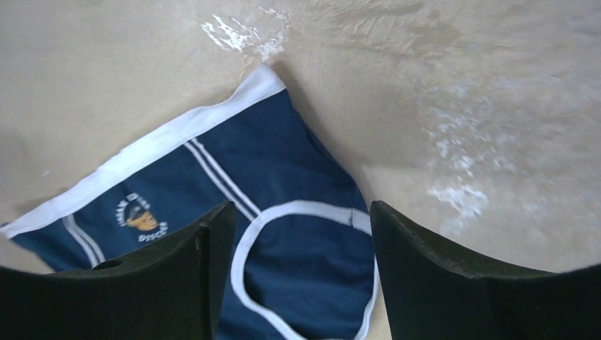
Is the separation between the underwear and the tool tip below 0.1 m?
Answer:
Yes
